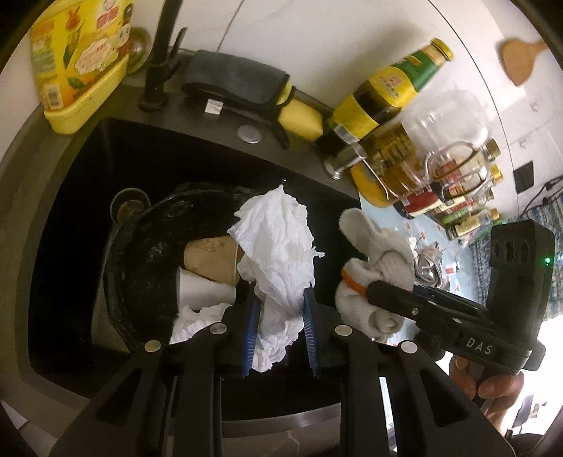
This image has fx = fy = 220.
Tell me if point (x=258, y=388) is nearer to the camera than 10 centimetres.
No.
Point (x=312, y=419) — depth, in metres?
Approximately 0.184 metres.
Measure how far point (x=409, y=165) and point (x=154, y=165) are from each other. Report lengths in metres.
Approximately 0.368 metres.
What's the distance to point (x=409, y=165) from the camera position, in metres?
Approximately 0.266 metres.
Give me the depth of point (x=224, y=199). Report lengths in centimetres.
Approximately 29.0 centimetres.
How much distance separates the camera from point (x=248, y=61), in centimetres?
Approximately 22.6 centimetres.
